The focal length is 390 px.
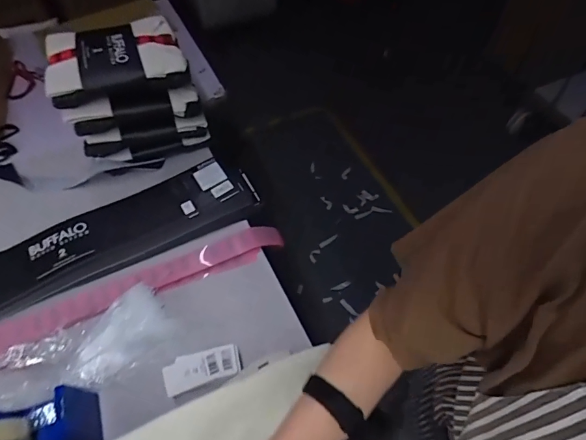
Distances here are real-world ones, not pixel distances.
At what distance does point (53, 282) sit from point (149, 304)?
0.682 ft

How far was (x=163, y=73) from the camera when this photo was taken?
760 mm

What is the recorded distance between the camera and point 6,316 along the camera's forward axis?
70.2cm

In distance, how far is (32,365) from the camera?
0.627m

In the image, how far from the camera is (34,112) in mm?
1111

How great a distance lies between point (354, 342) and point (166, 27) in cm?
80.4

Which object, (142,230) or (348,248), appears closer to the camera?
(142,230)

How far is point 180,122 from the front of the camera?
85.4 cm

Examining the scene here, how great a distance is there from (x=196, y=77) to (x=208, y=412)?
0.996 m

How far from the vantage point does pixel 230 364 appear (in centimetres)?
61.9

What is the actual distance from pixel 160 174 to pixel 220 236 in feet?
0.787

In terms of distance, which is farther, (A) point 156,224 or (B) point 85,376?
(A) point 156,224

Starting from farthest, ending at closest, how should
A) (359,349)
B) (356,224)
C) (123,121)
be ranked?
(356,224) > (123,121) > (359,349)

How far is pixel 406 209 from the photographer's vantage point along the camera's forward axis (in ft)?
6.185

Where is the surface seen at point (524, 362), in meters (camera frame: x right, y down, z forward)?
(0.146, 0.090, 0.241)

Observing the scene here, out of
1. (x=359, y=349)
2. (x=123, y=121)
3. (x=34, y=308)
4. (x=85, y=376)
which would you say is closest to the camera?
(x=359, y=349)

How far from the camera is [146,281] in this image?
71.5 cm

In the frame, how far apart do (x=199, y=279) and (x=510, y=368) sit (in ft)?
1.902

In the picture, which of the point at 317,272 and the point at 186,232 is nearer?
the point at 186,232

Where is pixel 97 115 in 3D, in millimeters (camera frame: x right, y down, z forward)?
(-388, -207, 772)

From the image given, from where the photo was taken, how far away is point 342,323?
61.06 inches

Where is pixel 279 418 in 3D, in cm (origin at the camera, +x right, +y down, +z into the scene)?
(-1.6, 23.7, 46.2)

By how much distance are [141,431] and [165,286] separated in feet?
0.961
